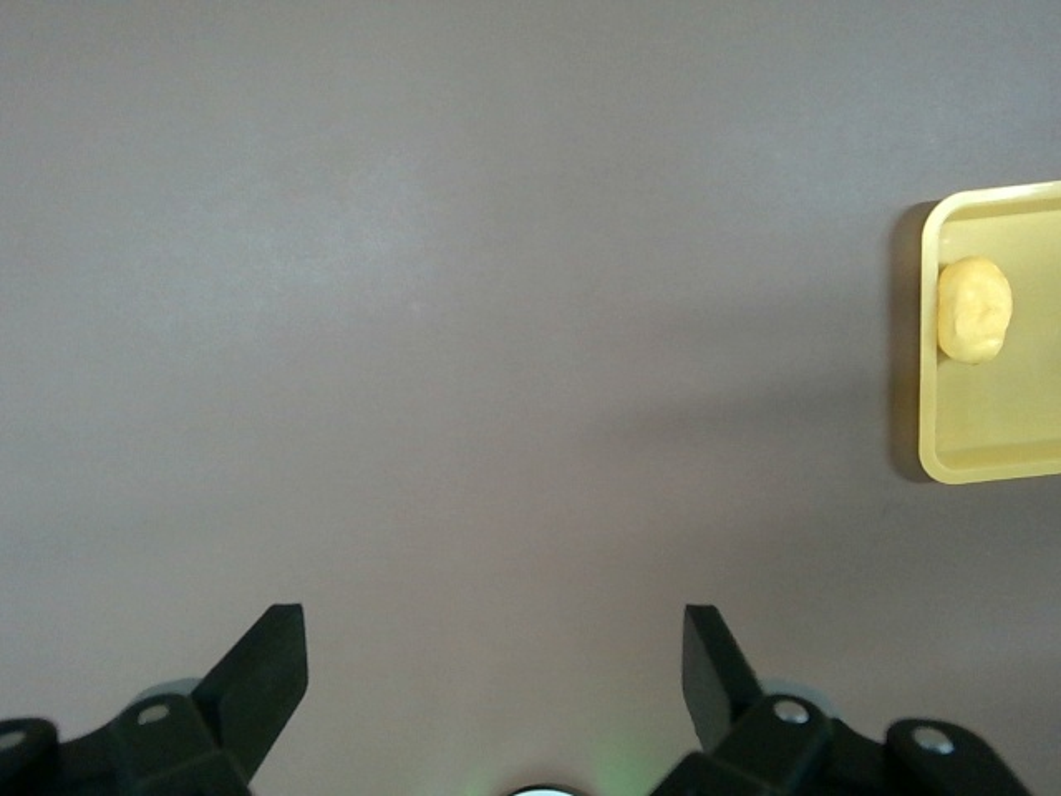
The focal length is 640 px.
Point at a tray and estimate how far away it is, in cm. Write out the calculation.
Position in the image: (988, 415)
Edge pixels: (989, 189), (989, 480)
Apparent size = 480 − 189 = 291 px
Real size ≈ 26.3 cm
Distance = focal length × real size / apparent size = 640 × 26.3 / 291 = 57.8 cm
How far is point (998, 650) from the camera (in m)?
0.647
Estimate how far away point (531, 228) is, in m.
0.577
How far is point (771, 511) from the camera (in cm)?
62.4
